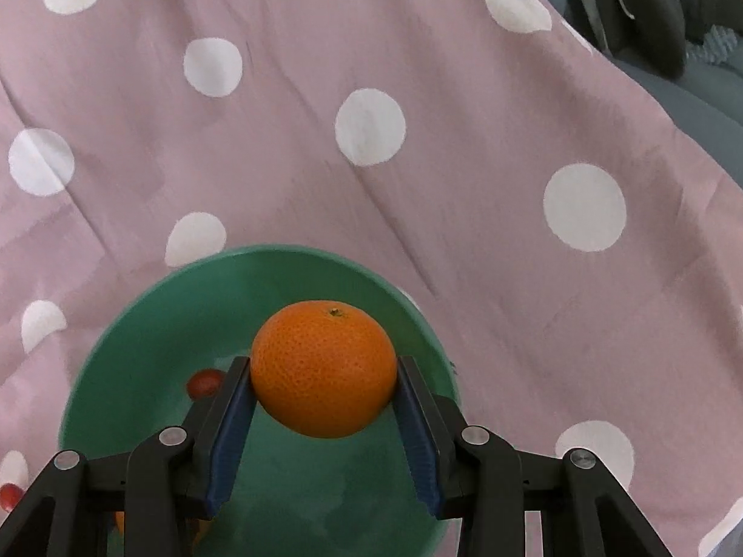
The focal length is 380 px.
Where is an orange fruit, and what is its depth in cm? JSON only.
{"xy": [324, 363], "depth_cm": 9.5}
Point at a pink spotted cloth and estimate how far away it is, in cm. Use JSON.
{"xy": [290, 54], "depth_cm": 30.6}
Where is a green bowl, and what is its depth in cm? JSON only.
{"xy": [324, 530], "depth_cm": 16.7}
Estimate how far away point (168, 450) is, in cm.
6.9
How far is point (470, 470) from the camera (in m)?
0.068
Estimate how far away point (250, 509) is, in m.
0.183
